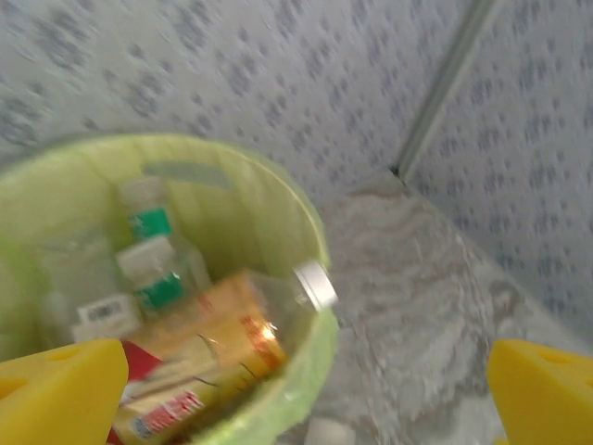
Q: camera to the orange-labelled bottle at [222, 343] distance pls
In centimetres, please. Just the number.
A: 21
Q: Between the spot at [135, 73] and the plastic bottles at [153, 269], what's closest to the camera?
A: plastic bottles at [153, 269]
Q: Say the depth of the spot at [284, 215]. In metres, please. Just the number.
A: 0.31
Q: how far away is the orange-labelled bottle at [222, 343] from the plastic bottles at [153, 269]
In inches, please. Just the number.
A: 4
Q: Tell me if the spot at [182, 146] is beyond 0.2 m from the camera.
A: Yes.
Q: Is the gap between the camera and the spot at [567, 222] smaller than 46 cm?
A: No.
